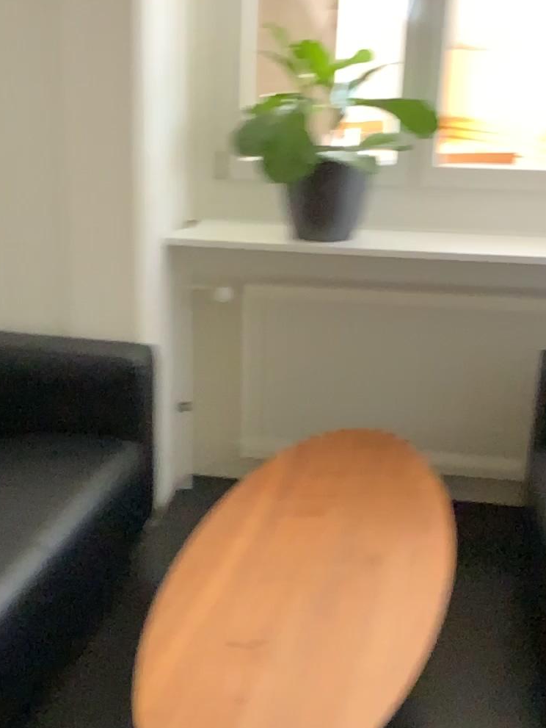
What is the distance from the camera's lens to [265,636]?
2284 mm

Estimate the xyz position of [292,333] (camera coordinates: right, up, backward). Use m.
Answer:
(0.06, 0.10, -3.83)

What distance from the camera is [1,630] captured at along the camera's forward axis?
231 centimetres

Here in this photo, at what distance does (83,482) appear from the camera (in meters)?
2.93

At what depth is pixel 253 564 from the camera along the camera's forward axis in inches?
102

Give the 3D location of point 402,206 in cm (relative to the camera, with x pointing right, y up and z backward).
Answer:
(40, 49, -372)

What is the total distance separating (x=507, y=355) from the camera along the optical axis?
3710 mm

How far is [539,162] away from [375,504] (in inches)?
52.6

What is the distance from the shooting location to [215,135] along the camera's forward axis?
3.83 m

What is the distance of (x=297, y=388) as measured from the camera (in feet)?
12.8

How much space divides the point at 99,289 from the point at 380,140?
37.4 inches

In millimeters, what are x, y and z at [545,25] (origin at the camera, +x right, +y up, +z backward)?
(806, 1004, -3590)

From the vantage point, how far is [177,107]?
3.56 meters

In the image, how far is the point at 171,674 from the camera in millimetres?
2135
